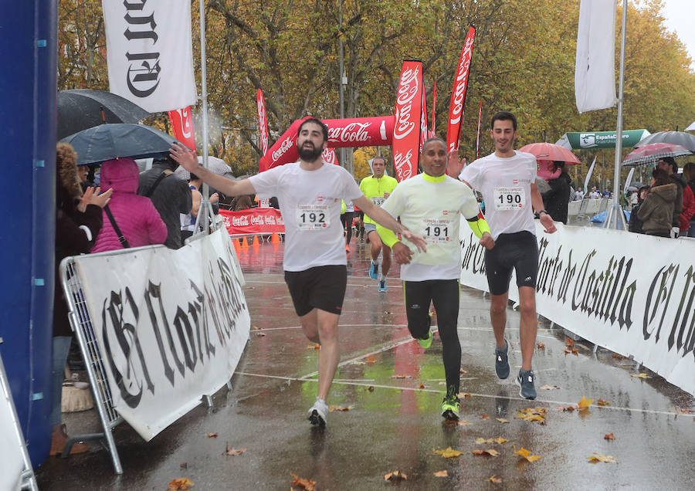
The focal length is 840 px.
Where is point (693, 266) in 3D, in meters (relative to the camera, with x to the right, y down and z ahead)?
(2.85, 0.17, 6.89)

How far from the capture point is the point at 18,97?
4566 mm

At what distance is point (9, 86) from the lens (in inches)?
179

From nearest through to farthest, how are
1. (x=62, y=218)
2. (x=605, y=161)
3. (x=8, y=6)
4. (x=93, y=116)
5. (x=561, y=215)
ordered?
(x=8, y=6) → (x=62, y=218) → (x=93, y=116) → (x=561, y=215) → (x=605, y=161)

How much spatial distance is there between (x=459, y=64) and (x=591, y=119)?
4238cm

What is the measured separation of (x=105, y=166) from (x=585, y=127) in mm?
56942

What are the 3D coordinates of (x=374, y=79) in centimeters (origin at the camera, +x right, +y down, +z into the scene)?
(124, -748, 3784)

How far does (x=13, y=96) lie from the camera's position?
14.9 feet

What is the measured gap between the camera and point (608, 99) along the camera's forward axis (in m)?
11.6

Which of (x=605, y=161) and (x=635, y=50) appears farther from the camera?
(x=605, y=161)

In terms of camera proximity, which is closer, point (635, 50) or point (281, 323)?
point (281, 323)

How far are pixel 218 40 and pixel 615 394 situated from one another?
91.7 ft

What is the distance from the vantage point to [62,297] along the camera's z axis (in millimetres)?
5188

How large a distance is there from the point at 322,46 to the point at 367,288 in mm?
19392

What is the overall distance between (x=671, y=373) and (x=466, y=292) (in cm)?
686

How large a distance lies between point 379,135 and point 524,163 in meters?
16.0

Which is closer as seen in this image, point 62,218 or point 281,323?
point 62,218

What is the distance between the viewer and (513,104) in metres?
37.7

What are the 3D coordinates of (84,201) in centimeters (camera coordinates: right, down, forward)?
(-174, -29, 555)

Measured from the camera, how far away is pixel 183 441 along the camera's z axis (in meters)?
5.41

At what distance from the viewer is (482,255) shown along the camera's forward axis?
14.1 meters

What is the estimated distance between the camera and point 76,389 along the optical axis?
6.23 meters

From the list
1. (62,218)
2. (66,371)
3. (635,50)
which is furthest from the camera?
(635,50)
